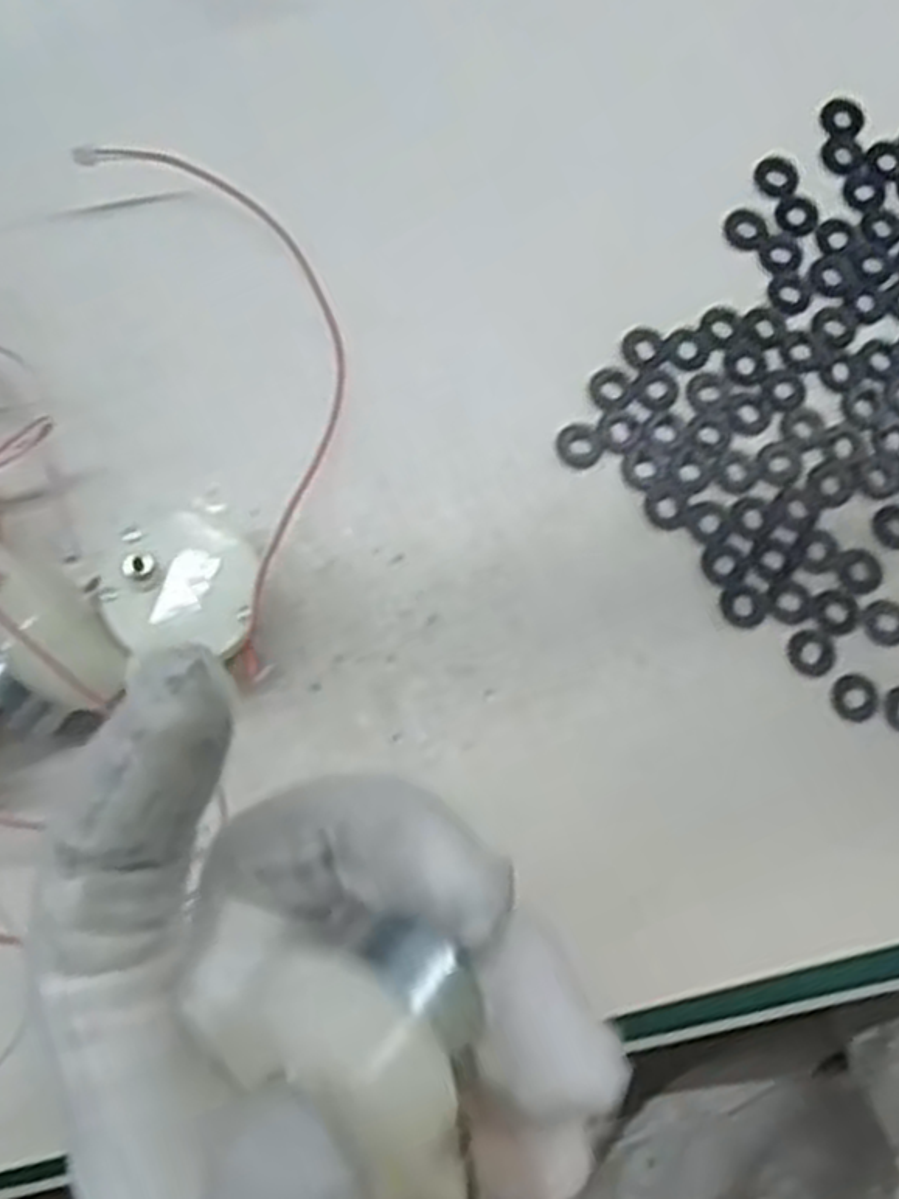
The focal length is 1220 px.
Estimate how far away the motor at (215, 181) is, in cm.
26.8
